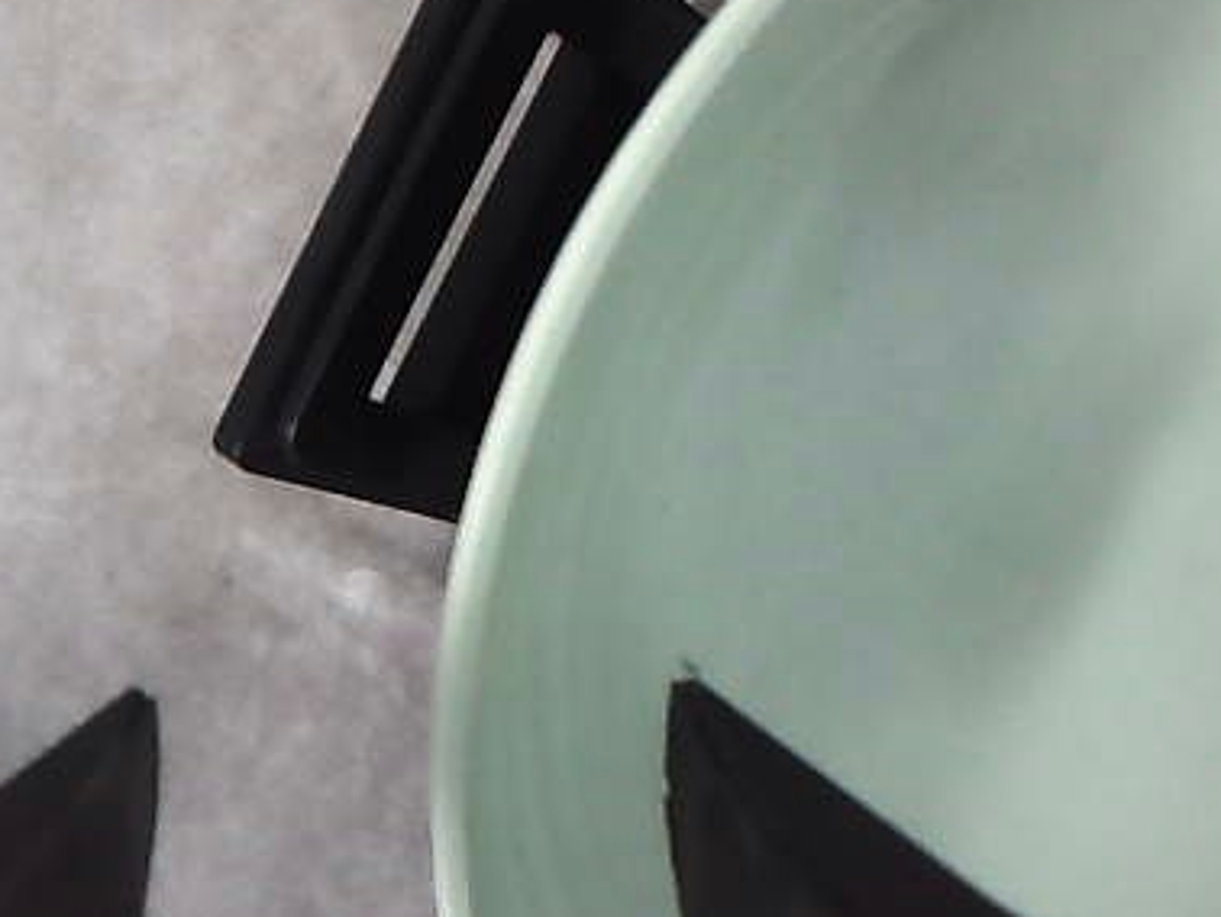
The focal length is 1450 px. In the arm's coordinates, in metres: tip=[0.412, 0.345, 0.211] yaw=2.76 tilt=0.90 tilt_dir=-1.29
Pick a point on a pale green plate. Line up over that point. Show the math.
Pale green plate: pixel (954, 405)
Spot straight below the gripper: (461, 740)
Error right in the picture: about 0.032 m
Error up in the picture: about 0.036 m
Picture right, in the arm's axes = (cos(yaw), sin(yaw)) = (cos(2.76), sin(2.76)) = (-0.928, 0.372)
Picture up, in the arm's axes = (-sin(yaw), cos(yaw)) = (-0.372, -0.928)
Move = error right * picture right + error up * picture up = 0.032 * (-0.928, 0.372) + 0.036 * (-0.372, -0.928) = (-0.043, -0.022) m
Target = tip + move = (0.412, 0.345) + (-0.043, -0.022) = (0.369, 0.323) m
Length of the move = sqrt((-0.043)^2 + (-0.022)^2) = 0.048 m
Lined up before moving (within 0.02 m)? 0.048 >= 0.02, so no
